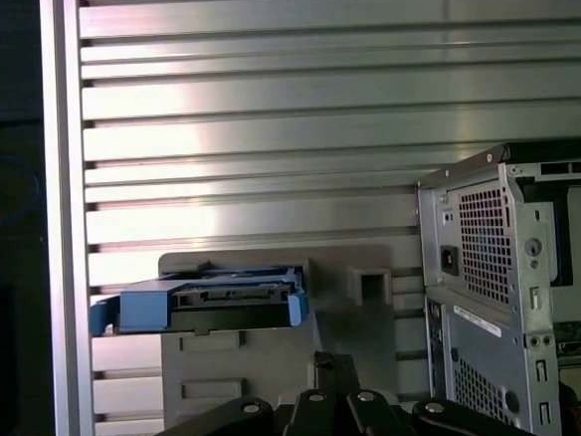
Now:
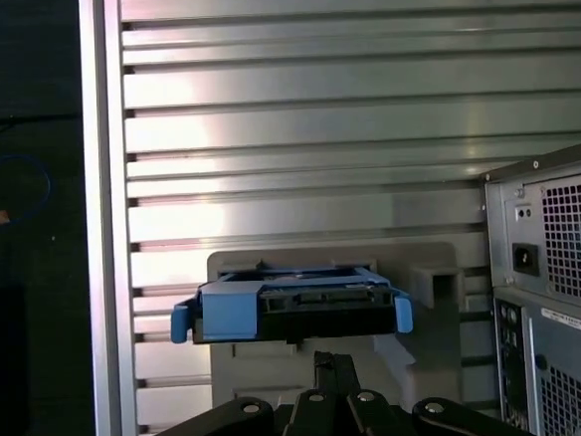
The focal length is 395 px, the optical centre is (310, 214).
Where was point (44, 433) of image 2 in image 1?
[32, 429]
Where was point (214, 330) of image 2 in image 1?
[128, 324]
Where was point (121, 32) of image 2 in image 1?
[80, 48]
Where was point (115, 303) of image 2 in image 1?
[74, 300]
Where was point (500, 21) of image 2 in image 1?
[436, 37]
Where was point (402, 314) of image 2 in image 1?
[292, 309]
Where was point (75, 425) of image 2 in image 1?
hidden
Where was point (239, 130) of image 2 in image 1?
[189, 140]
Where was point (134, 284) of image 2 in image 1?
[92, 283]
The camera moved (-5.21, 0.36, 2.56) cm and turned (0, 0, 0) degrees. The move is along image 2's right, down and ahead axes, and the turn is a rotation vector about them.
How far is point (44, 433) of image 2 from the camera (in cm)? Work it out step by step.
In image 1: (32, 429)
Lens distortion: small
With the camera's turn undone = (32, 429) rotated by (0, 0, 0) degrees = (32, 429)
Disparity in x = 32 - 44 = -12 px
Pixels from centre = 32 - 310 = -278 px
Depth = (focal length * move right - pixels from centre * move ahead) / disparity = (395 * (-5.21) - (-278) * 2.56) / (-12) = (-2057.95 - (-711.68)) / (-12) = -1346.27 / (-12) = 112.2 cm
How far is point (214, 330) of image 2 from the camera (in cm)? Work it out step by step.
In image 1: (128, 324)
Lens distortion: small
With the camera's turn undone = (128, 324) rotated by (0, 0, 0) degrees = (128, 324)
Disparity in x = 128 - 214 = -86 px
Pixels from centre = 128 - 310 = -182 px
Depth = (focal length * move right - pixels from centre * move ahead) / disparity = (395 * (-5.21) - (-182) * 2.56) / (-86) = (-2057.95 - (-465.92)) / (-86) = -1592.03 / (-86) = 18.5 cm
